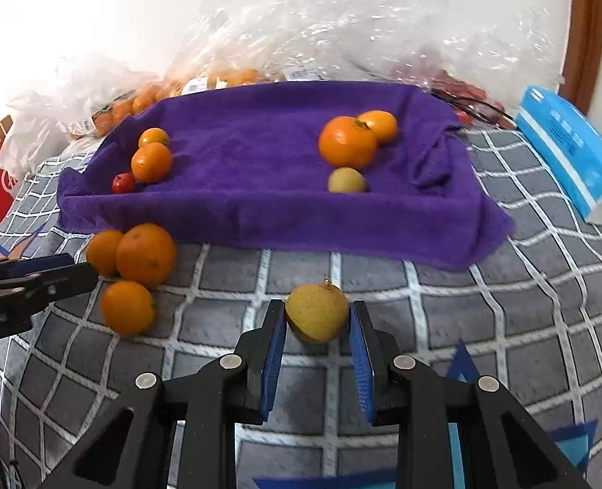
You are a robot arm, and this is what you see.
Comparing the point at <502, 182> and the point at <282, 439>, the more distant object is the point at <502, 182>.
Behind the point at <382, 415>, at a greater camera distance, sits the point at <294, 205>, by 8.9 cm.
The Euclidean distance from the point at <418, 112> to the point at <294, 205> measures 17.7 cm.
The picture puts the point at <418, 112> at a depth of 23.3 cm.
